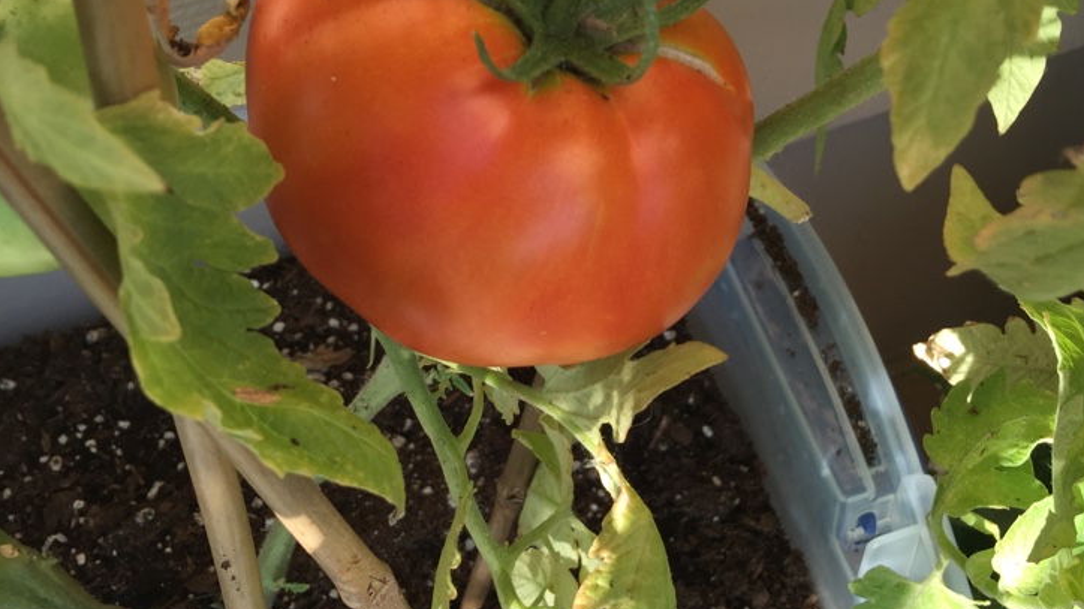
Let me know the depth of the green leaf at column 223, row 304. In cm, please. Roughly is fine.
26 cm
How far is the tomato calyx at column 596, row 20 from me, looking through this camera, in cm? Roughly is fine.
29 cm
Is the spot at column 1051, row 235 further away from the camera than the tomato at column 475, row 142?
no
What distance separates the spot at column 517, row 210 from the camera, in cm? Roughly is fine.
28 cm
Does the spot at column 574, row 160 fall at a range of less than 20 cm from the camera?
no
Quick one: depth of the spot at column 1029, row 579, in cm? Roughly is fine.
40 cm
